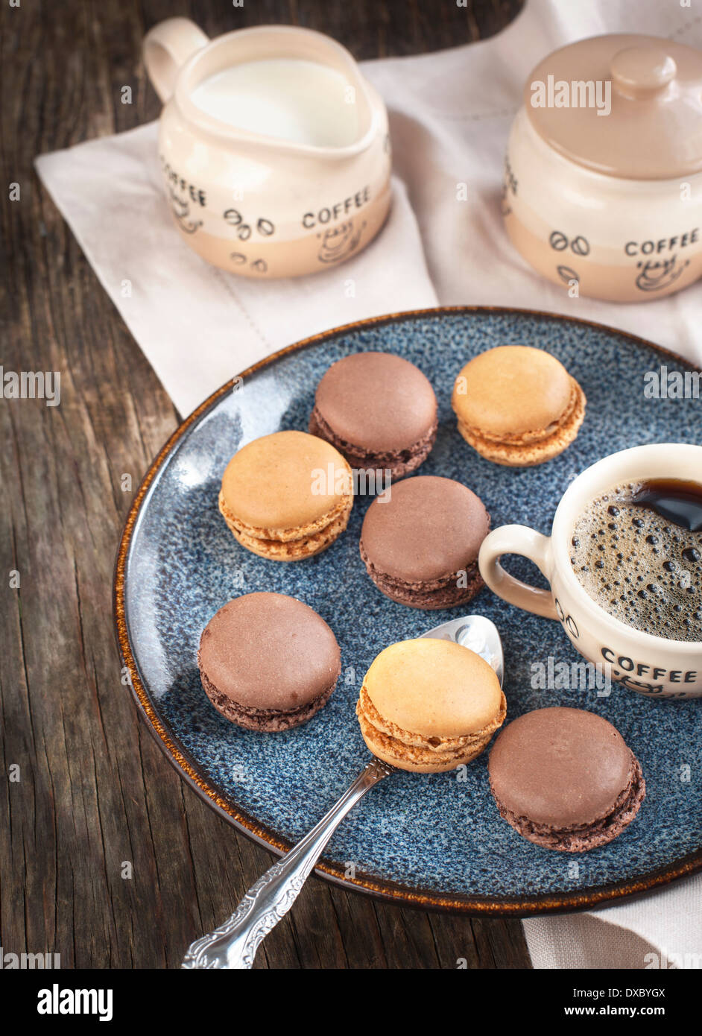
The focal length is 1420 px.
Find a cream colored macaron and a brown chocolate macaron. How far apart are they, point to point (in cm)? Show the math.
Cream colored macaron: pixel (428, 704), depth ≈ 42.9 cm
Brown chocolate macaron: pixel (564, 778), depth ≈ 42.0 cm
Offset across the image ≈ 4.5 cm
Depth offset = 42.9 - 42.0 = 0.9 cm
Distance = √(offset across the image² + depth offset²) = √(4.5² + 0.9²) = 4.6 cm
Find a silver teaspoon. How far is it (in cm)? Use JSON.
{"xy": [308, 852], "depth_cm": 42.1}
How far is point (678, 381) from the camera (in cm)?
53.1
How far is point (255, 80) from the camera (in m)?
0.572
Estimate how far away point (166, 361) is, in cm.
58.8
